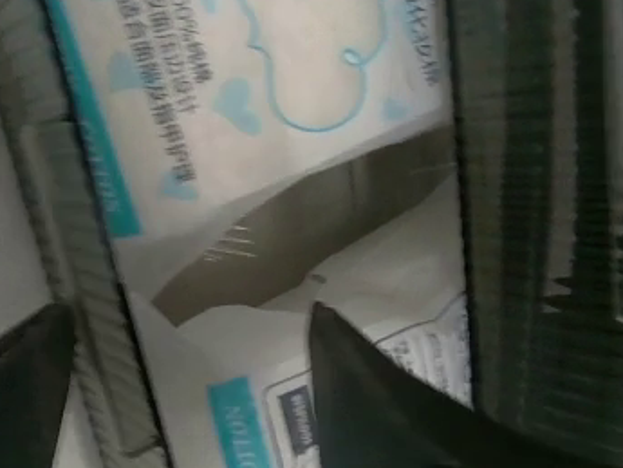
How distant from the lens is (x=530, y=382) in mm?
175

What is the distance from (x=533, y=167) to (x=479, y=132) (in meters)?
0.017

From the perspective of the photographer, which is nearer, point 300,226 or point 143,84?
point 143,84

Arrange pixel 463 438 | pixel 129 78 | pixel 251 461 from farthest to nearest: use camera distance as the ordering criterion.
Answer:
pixel 251 461, pixel 129 78, pixel 463 438

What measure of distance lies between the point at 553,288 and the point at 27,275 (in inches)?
4.94

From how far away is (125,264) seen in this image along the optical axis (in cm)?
13.5

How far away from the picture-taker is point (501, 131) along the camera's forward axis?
6.75 inches

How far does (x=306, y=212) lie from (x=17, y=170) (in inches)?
3.38

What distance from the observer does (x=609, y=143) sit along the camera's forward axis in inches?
5.92

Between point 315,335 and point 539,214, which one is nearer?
point 315,335

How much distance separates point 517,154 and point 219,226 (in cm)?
7.1

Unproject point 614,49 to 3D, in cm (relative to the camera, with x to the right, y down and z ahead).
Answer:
(5.9, -3.6, 14.6)

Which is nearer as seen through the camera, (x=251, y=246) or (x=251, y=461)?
(x=251, y=461)

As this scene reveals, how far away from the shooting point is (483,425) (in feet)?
0.292

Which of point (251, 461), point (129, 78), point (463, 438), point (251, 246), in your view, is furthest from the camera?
point (251, 246)

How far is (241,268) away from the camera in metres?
0.203

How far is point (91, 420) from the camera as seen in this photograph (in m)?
0.183

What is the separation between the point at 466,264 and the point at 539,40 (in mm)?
56

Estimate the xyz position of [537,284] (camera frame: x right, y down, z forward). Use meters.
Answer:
(0.051, 0.012, 0.169)

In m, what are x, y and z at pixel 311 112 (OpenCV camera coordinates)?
(0.000, -0.027, 0.158)

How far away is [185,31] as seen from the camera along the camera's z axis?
139mm

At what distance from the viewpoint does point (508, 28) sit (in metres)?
0.165

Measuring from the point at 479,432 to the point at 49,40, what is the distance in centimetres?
9.8
